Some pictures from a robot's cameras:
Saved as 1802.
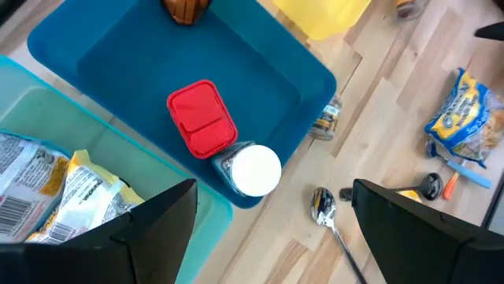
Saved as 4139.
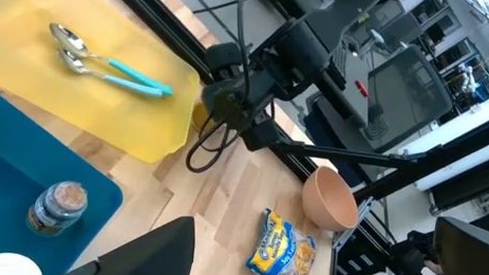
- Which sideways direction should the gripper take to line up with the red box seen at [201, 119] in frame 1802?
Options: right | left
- left
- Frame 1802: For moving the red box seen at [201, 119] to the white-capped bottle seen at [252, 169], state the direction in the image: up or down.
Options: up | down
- down
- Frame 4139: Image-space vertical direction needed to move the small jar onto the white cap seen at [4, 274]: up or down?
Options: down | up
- down
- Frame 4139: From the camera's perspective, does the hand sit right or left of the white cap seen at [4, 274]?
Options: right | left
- right
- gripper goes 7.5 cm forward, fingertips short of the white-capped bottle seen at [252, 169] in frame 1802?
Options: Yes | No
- Yes
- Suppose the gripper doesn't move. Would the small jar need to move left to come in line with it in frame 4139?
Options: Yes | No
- No
